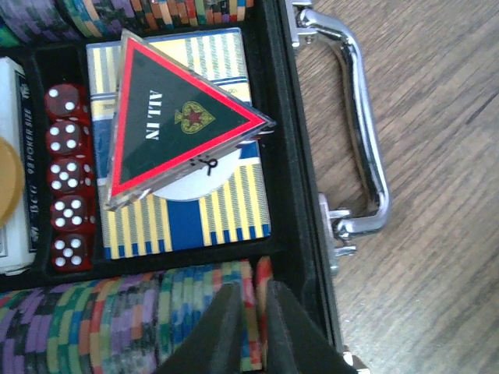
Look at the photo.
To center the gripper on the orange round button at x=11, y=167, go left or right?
Left.
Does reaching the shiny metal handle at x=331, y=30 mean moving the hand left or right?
Right.
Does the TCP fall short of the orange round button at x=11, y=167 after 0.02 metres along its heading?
Yes.
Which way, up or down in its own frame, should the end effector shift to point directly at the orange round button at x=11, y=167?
Up.
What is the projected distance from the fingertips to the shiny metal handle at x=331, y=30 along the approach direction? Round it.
~9 centimetres.
